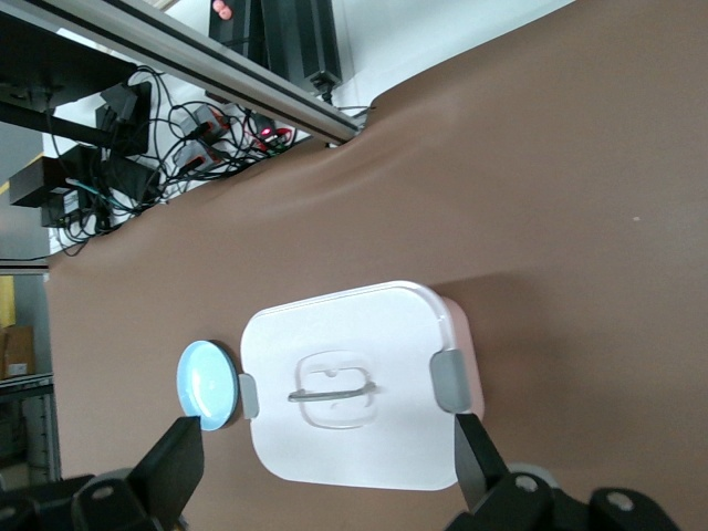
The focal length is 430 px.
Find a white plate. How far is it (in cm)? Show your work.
Pixel: (207, 384)
Opposite edges: (206, 341), (206, 429)
Span in the image = 429 - 341 = 88 px
Actual span: about 19.0 cm
Distance from the camera = focal length * actual span / span in the image = 430 * 19.0 / 88 = 92.8 cm
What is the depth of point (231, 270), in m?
0.876
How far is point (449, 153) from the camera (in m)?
0.623
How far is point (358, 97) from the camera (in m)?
0.718
